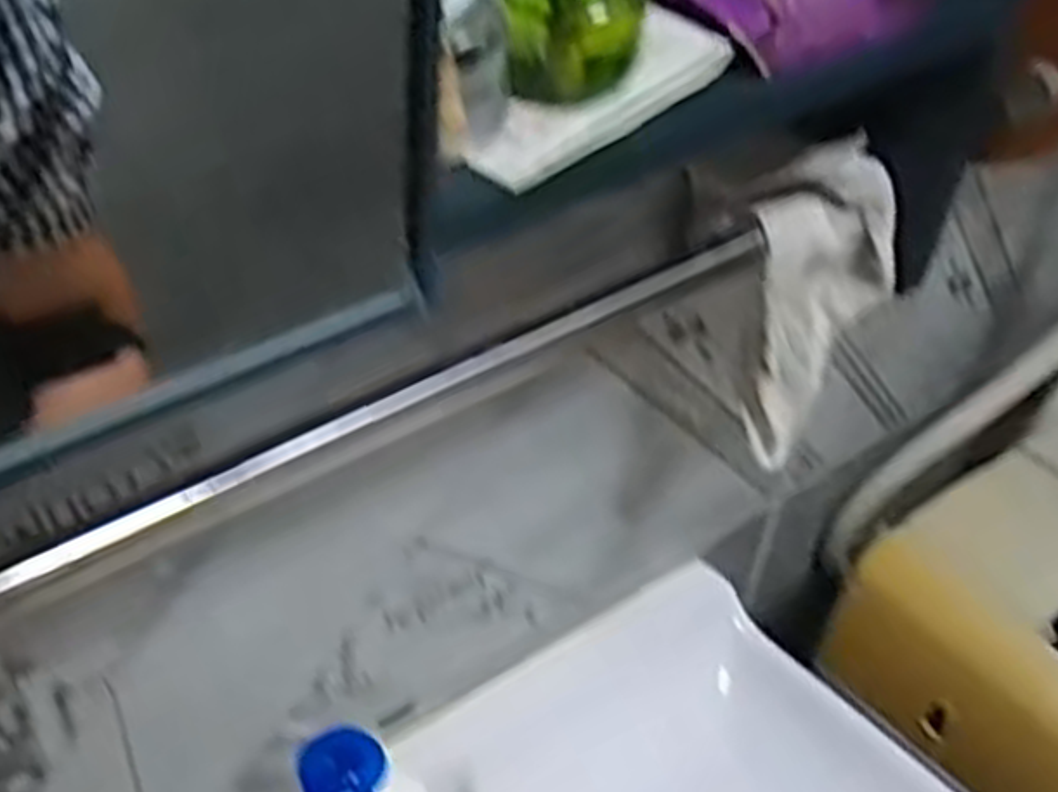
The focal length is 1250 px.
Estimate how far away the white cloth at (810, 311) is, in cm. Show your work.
Edge pixels: (799, 156), (784, 466)
Actual span: about 13.5 cm
Span in pixels = sqrt((799 - 784)^2 + (466 - 156)^2) = 310 px
Depth = focal length * actual span / span in pixels = 1250 * 13.5 / 310 = 54.4 cm
